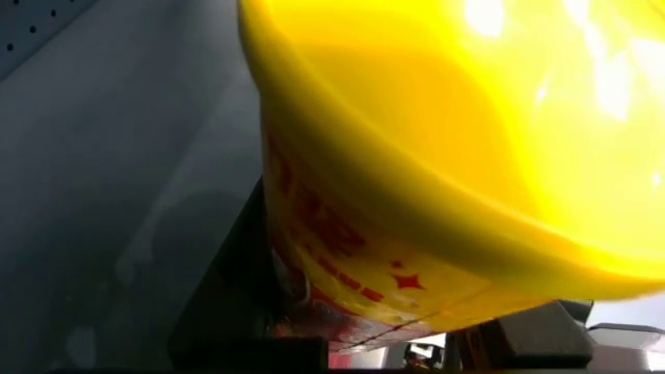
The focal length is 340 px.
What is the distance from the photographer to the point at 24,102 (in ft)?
0.82

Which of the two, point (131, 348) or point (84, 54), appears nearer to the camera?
point (131, 348)

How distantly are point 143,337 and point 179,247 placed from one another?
54 millimetres

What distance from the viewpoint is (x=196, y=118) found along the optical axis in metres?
0.27

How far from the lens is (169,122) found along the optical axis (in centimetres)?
26.4

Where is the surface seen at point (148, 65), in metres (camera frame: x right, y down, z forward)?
(-0.153, -0.109, 0.289)

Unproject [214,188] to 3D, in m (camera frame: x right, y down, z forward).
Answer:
(-0.081, -0.004, 0.242)

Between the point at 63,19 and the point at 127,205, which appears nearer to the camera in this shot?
the point at 127,205

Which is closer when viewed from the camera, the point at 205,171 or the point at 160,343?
the point at 160,343

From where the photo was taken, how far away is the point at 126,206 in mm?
227

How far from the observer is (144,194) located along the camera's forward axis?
23.3 cm

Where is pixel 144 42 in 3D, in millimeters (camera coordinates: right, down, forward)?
(-163, -135, 303)

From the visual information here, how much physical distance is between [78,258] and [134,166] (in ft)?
0.23

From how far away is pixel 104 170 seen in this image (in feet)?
0.78

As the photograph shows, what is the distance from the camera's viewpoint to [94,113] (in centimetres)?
25.7

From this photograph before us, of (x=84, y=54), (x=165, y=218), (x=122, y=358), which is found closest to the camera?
(x=122, y=358)

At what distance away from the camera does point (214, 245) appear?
22.3 centimetres

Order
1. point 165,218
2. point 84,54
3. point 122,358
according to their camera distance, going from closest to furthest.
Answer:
point 122,358, point 165,218, point 84,54

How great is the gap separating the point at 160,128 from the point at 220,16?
0.15 meters

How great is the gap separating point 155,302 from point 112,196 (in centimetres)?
8.0

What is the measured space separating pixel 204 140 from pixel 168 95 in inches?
2.20

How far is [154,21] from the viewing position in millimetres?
318

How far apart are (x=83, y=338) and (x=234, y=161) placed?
139 mm
